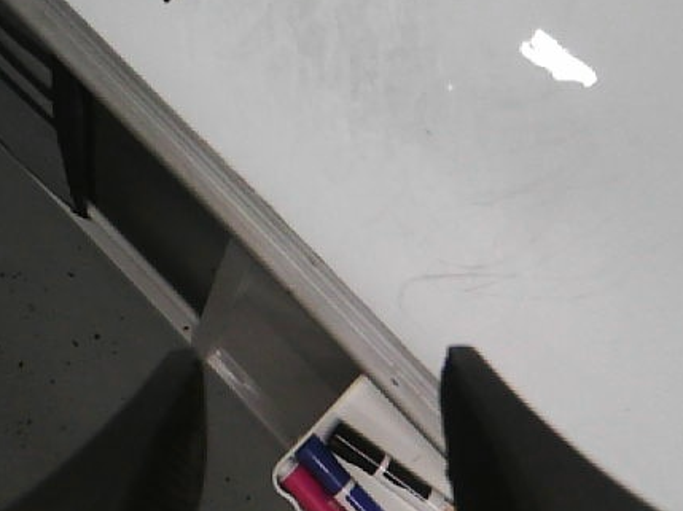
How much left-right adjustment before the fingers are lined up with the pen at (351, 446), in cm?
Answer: 1.4 cm to the right.
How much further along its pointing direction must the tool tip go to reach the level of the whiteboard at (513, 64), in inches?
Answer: 6.5 in.
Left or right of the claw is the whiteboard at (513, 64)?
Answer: Right.
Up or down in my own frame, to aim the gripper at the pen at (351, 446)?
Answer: Down.
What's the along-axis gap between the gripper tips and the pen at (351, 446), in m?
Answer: 0.259 m.
